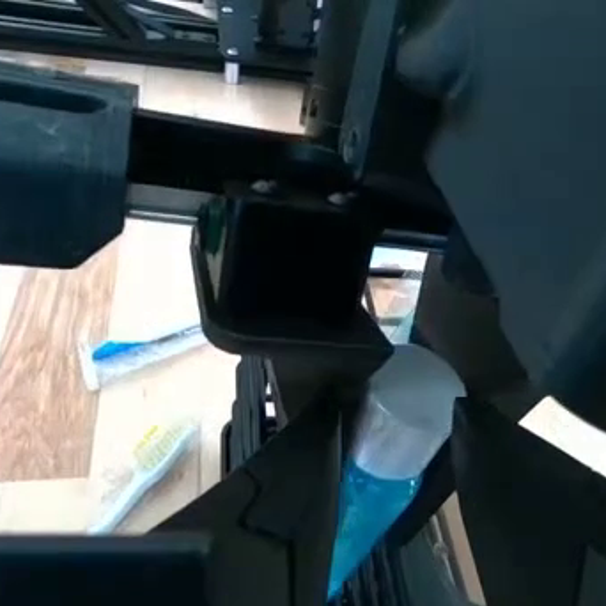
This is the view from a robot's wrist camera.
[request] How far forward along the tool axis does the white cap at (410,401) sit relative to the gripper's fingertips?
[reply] 0.5 cm
